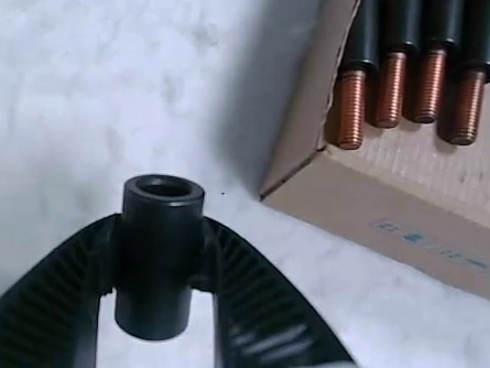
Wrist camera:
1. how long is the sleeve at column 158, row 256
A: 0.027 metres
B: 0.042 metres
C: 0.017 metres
B
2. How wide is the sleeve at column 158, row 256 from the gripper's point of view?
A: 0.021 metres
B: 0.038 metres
A
